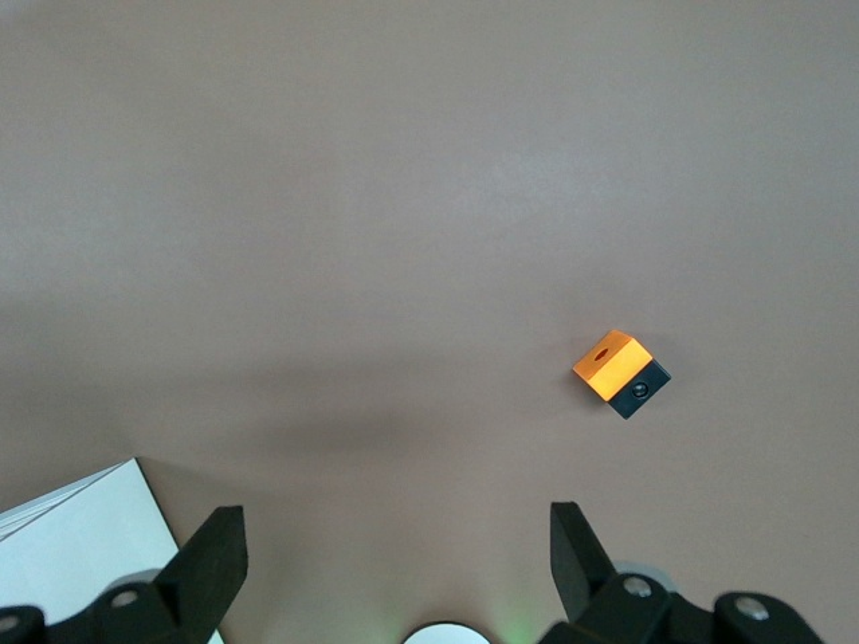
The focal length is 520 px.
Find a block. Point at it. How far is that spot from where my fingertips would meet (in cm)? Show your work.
Where the fingertips would meet: pixel (398, 513), depth ≈ 16.4 cm
Block: pixel (619, 368), depth ≈ 57.7 cm
Forward = object depth - fingertip depth = 57.7 - 16.4 = 41.3 cm
Right of the fingertips ≈ 21.9 cm
Down from the fingertips ≈ -1.1 cm
Total distance = √(forward² + right² + down²) = √(41.3² + 21.9² + (-1.1)²) = 46.8 cm
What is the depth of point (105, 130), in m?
0.64
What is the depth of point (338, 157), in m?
0.63
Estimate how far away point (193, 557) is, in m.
0.12
